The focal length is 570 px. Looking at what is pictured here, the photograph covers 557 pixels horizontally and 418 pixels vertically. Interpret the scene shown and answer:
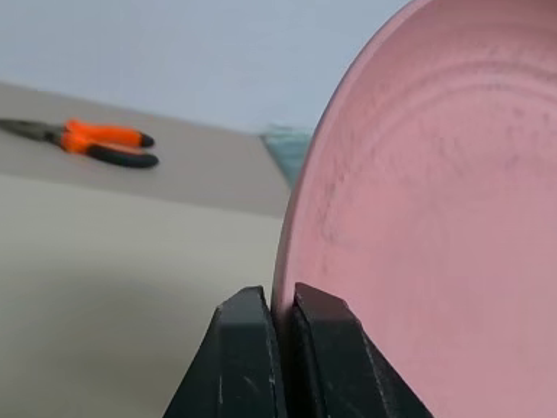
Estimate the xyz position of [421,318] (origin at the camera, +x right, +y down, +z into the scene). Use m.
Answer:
(0.033, 0.026, 0.136)

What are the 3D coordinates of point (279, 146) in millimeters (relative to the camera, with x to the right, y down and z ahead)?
(0, -73, 689)

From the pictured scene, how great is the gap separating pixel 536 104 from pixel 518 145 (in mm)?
15

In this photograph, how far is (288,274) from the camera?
0.095m

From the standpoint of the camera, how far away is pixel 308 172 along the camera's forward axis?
112 mm

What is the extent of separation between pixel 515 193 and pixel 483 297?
0.112 ft

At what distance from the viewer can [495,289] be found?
149 millimetres

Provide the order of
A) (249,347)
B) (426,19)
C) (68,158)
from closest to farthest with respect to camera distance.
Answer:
1. (249,347)
2. (426,19)
3. (68,158)

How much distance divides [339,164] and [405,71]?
32 millimetres

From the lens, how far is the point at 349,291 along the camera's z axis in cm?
12.8

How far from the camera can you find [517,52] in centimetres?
16.7

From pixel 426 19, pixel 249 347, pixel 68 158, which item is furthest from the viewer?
pixel 68 158

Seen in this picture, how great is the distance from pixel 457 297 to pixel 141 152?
0.467 metres

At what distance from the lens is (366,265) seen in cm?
13.2

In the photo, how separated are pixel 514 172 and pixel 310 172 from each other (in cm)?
7.9

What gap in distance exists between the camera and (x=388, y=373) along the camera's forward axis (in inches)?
2.83

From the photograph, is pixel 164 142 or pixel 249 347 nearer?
pixel 249 347

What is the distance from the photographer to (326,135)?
11.8cm

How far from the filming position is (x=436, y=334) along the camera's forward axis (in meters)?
0.137

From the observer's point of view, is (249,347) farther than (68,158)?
No

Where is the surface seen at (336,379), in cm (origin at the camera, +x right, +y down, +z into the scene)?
(0.7, 2.1, 7.0)

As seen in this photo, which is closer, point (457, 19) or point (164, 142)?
point (457, 19)
